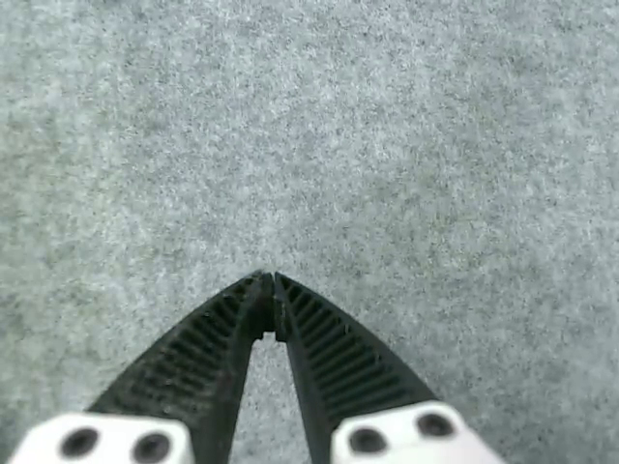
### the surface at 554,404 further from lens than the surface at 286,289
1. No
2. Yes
2

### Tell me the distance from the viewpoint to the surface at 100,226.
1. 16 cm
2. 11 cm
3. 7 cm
1

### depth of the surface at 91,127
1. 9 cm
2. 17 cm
2

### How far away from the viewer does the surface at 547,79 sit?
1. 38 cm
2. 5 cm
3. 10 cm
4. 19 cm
4

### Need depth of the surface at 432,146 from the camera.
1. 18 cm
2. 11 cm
1

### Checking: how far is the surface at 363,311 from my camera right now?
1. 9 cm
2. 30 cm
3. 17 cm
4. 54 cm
3

